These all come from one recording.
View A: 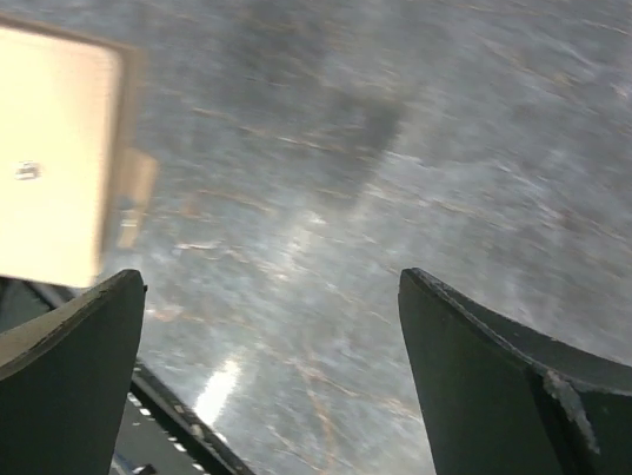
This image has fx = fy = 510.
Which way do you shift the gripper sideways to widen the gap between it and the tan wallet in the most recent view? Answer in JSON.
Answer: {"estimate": "right"}
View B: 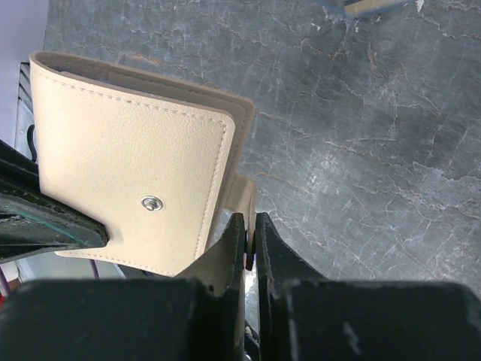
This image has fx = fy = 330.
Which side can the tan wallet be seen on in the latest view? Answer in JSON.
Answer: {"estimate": "left"}
